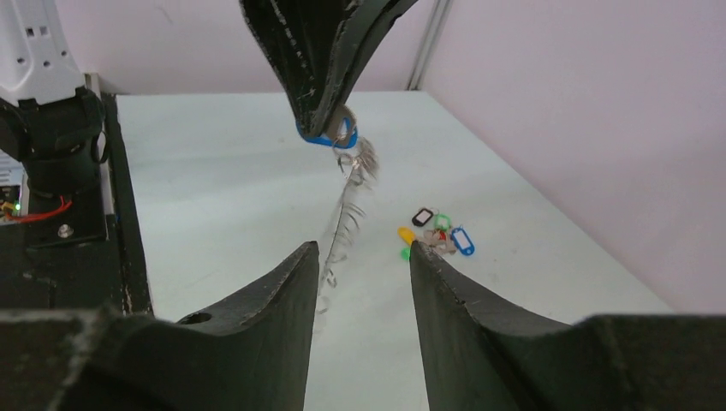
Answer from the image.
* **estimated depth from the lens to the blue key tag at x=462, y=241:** 56.6 centimetres
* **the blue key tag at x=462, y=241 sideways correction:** Right 14.9 centimetres
